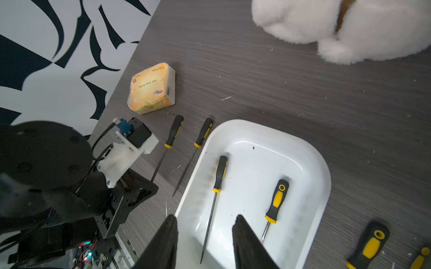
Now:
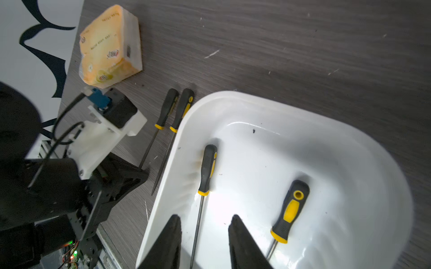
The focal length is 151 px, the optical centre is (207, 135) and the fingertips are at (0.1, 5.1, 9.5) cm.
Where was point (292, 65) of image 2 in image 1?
[277, 109]
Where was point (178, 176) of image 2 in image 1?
[201, 176]
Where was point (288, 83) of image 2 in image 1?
[275, 119]
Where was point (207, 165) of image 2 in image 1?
[221, 170]
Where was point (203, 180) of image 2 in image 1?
[218, 180]
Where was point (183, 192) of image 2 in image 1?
[201, 190]
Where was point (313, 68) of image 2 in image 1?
[289, 111]
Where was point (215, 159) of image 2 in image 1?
[226, 166]
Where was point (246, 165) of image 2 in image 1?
[248, 170]
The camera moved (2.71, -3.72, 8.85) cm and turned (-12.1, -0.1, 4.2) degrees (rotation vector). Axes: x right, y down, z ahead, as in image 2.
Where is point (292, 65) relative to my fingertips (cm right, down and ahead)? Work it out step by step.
Match in image 1: (277, 109)
Lens distortion: small
Without the rotation = (277, 109) rotated by (12.1, 0.1, -4.2) degrees = (278, 69)
Shift in x = 278 - 292 = -14 px
Pixels from centre = 278 - 207 = 71 px
Depth = (focal length · move right - pixels from centre · move ahead) / shift = (151 · 2.71 - 71 · 8.85) / (-14) = (409.21 - 628.35) / (-14) = -219.14 / (-14) = 15.7 cm
Right of the camera ≈ 8.9 cm
Down from the camera ≈ -6.8 cm
Offset = (right, down, depth) - fingertips = (8.9, -6.8, 15.7) - (0.1, 5.1, 9.5) = (8.8, -11.9, 6.2) cm
Between the fingers? no
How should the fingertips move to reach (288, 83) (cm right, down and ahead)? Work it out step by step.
Match in image 1: (275, 119)
Lens distortion: small
Without the rotation = (275, 119) rotated by (12.1, 0.1, -4.2) degrees = (276, 80)
Shift in x = 276 - 288 = -12 px
Pixels from centre = 276 - 207 = 69 px
Depth = (focal length · move right - pixels from centre · move ahead) / shift = (151 · 2.71 - 69 · 8.85) / (-12) = (409.21 - 610.65) / (-12) = -201.44 / (-12) = 16.8 cm
Right of the camera ≈ 9.0 cm
Down from the camera ≈ -5.4 cm
Offset = (right, down, depth) - fingertips = (9.0, -5.4, 16.8) - (0.1, 5.1, 9.5) = (8.9, -10.5, 7.3) cm
Between the fingers? no
